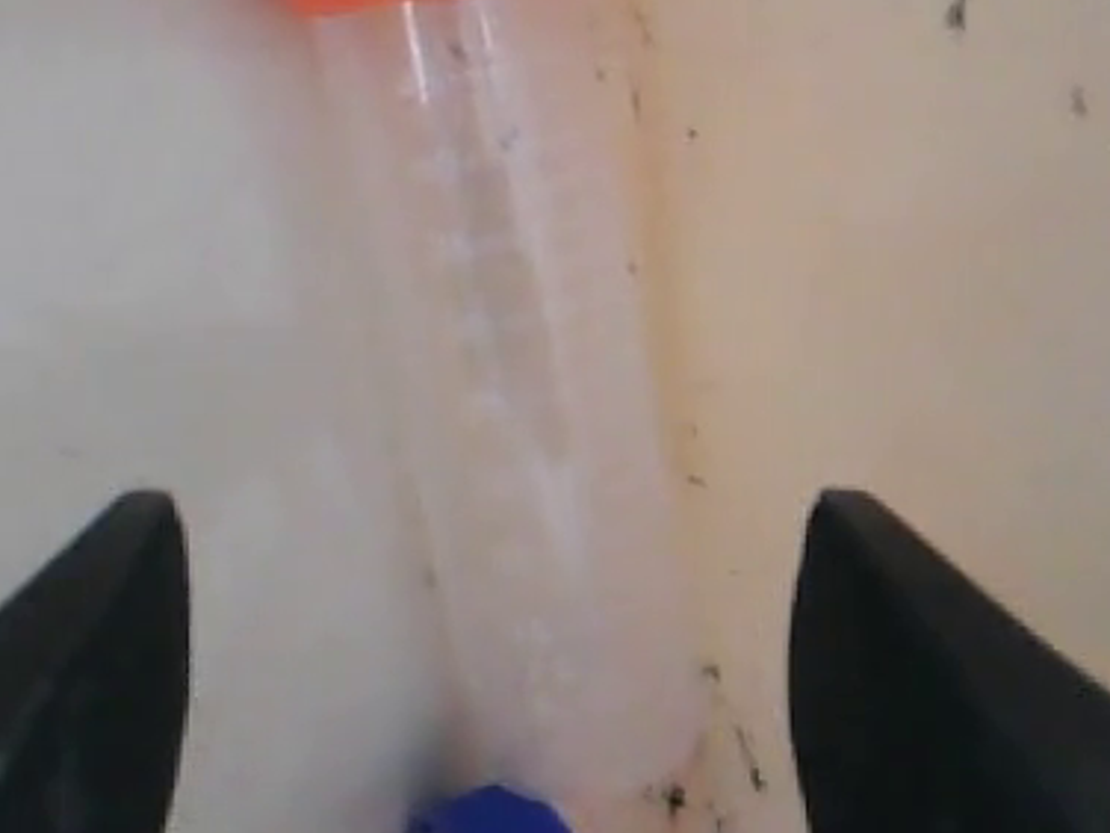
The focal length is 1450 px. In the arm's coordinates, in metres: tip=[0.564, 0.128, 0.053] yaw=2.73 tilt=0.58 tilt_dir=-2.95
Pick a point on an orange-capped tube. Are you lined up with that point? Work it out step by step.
Orange-capped tube: pixel (473, 72)
Where the gripper would land: (272, 467)
Offset right in the image ~ 0.015 m
Offset up in the image ~ 0.046 m
Image right, in the arm's axes = (cos(yaw), sin(yaw)) = (cos(2.73), sin(2.73)) = (-0.916, 0.400)
Image up, in the arm's axes = (-sin(yaw), cos(yaw)) = (-0.400, -0.916)
Move = offset right * image right + offset up * image up = 0.015 * (-0.916, 0.400) + 0.046 * (-0.400, -0.916) = (-0.032, -0.036) m
Goal = tip + move = (0.564, 0.128) + (-0.032, -0.036) = (0.532, 0.092) m
Distance to move = sqrt((-0.032)**2 + (-0.036)**2) = 0.048 m
Lined up (within 0.02 m)? 0.048 >= 0.02, so no
